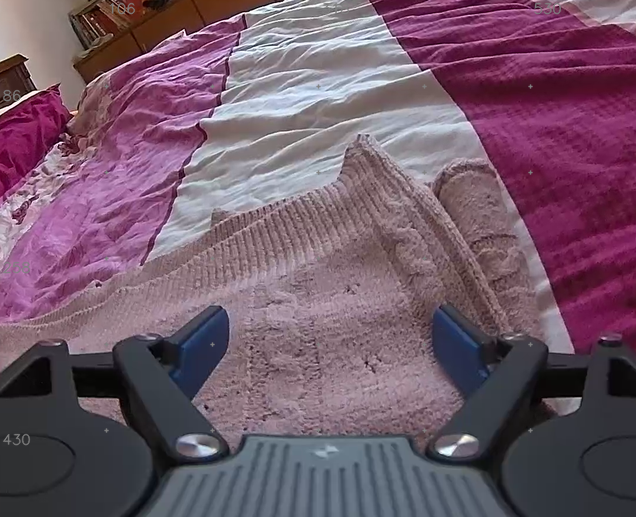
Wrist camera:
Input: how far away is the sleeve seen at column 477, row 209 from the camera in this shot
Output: 18.7 centimeters.
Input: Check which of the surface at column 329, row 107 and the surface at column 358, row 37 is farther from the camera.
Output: The more distant is the surface at column 358, row 37.
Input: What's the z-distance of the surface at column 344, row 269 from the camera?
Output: Maybe 22.0 centimeters.
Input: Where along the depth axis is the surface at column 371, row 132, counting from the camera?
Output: I'd estimate 34.3 centimeters.
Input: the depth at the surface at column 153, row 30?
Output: Around 200.6 centimeters.
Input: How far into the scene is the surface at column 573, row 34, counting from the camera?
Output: It's roughly 30.4 centimeters from the lens.
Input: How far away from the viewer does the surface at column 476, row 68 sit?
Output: Estimated at 32.5 centimeters.
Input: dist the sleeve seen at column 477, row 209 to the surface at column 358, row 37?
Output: roughly 47.1 centimeters
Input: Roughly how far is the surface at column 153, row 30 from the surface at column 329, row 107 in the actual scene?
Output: Best guess: 211.7 centimeters.
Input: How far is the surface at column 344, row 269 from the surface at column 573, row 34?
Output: Around 30.4 centimeters.
